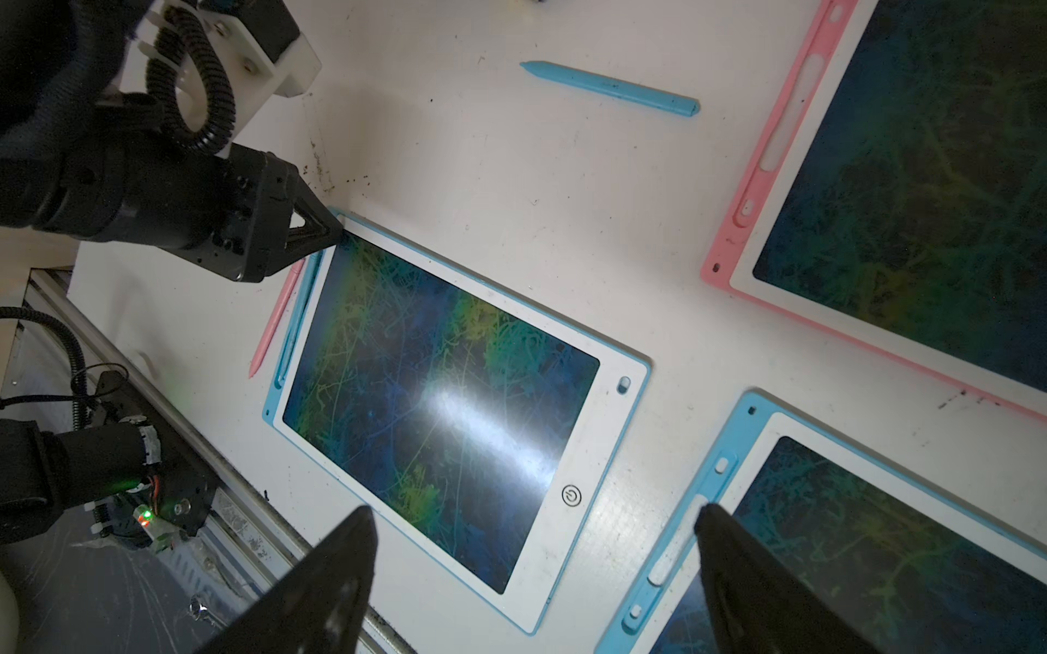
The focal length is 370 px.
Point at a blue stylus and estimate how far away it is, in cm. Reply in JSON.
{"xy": [612, 87], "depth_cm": 23.3}
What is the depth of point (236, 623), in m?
0.061
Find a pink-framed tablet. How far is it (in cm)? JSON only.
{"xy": [881, 235], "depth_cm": 18.5}
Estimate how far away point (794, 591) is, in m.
0.069
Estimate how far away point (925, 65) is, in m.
0.180
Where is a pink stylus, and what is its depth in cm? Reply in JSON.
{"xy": [289, 284], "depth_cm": 32.5}
